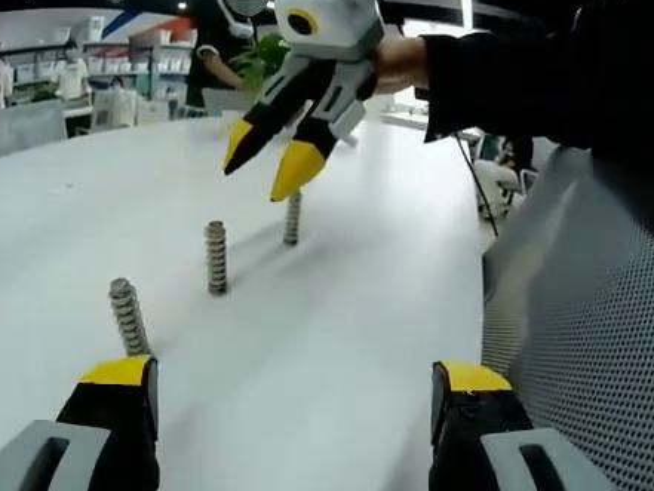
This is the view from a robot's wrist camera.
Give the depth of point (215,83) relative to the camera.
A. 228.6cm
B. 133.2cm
B
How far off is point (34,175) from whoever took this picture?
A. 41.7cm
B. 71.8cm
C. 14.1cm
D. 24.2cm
A
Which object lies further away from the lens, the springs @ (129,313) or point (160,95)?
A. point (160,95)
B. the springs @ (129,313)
A
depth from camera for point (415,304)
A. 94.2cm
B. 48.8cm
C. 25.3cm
C
